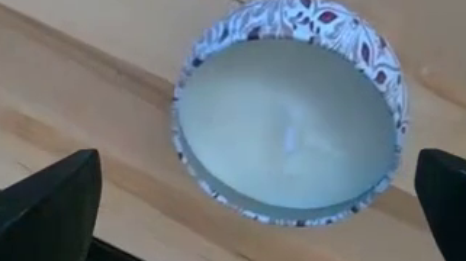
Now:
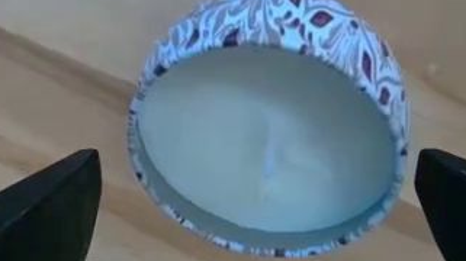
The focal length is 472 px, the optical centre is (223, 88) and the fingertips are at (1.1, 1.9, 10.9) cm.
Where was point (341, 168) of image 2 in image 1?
[350, 148]
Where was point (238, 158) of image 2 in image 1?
[262, 141]
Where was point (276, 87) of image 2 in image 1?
[292, 76]
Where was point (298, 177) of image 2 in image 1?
[313, 158]
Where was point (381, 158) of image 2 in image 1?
[381, 132]
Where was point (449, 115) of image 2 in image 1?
[441, 111]
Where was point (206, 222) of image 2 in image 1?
[236, 197]
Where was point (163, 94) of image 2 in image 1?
[200, 82]
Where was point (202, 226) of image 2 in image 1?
[233, 201]
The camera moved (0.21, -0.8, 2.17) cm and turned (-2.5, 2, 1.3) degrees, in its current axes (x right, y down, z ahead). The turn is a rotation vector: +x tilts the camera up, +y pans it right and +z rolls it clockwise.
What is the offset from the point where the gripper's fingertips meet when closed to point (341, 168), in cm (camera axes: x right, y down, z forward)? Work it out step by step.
Same point in image 1: (350, 148)
Lens distortion: small
Corrected for the turn = (350, 148) rotated by (2.5, -2, -1.3) degrees = (333, 124)
Parallax in y = 124 - 168 = -44 px
Pixels from centre = 124 - 88 = 36 px
Depth = (focal length · move down - pixels from centre · move ahead) / parallax = (472 · (-0.8) - 36 · 2.17) / (-44) = (-377.6 - 78.12) / (-44) = -455.72 / (-44) = 10.4 cm
Right of the camera = (x - centre x) · depth / focal length = (341 - 223) · 10.4 / 472 = 2.6 cm
Down from the camera = (y - centre y) · depth / focal length = (168 - 88) · 10.4 / 472 = 1.8 cm
Offset = (right, down, depth) - fingertips = (2.6, 1.8, 10.4) - (1.1, 1.9, 10.9) = (1.5, -0.1, -0.5) cm
Between the fingers? yes
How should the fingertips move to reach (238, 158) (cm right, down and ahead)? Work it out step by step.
Same point in image 1: (262, 141)
Lens distortion: small
Corrected for the turn = (262, 141) rotated by (2.5, -2, -1.3) degrees = (246, 119)
Parallax in y = 119 - 158 = -39 px
Pixels from centre = 119 - 88 = 31 px
Depth = (focal length · move down - pixels from centre · move ahead) / parallax = (472 · (-0.8) - 31 · 2.17) / (-39) = (-377.6 - 67.27) / (-39) = -444.87 / (-39) = 11.4 cm
Right of the camera = (x - centre x) · depth / focal length = (238 - 223) · 11.4 / 472 = 0.4 cm
Down from the camera = (y - centre y) · depth / focal length = (158 - 88) · 11.4 / 472 = 1.7 cm
Offset = (right, down, depth) - fingertips = (0.4, 1.7, 11.4) - (1.1, 1.9, 10.9) = (-0.7, -0.2, 0.5) cm
Between the fingers? maybe
